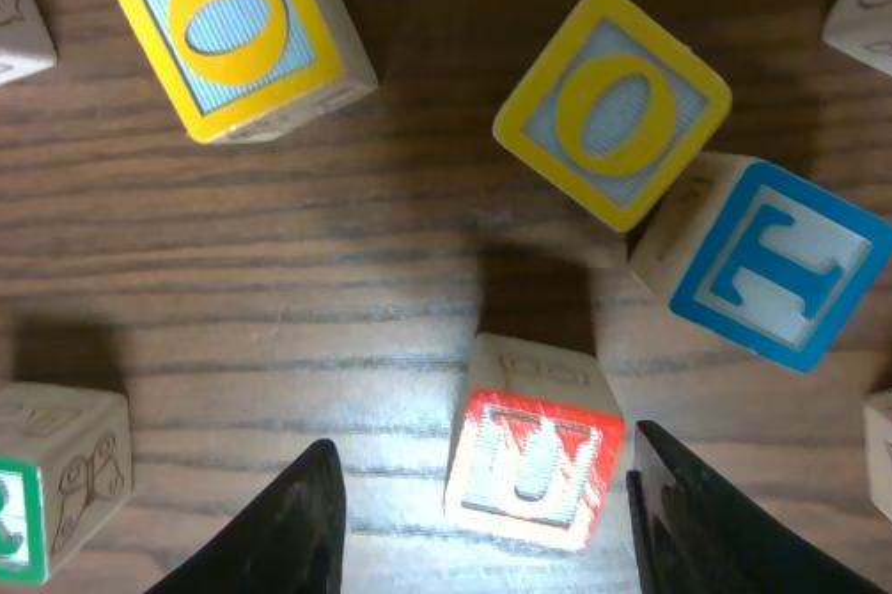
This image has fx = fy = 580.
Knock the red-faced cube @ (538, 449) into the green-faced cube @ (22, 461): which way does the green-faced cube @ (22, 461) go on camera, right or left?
Left.
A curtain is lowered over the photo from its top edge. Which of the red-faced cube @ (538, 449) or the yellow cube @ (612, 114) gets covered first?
The yellow cube.
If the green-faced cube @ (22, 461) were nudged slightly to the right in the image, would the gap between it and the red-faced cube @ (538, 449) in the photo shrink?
Yes.
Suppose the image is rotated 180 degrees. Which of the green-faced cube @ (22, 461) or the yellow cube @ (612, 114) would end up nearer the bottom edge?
The yellow cube.
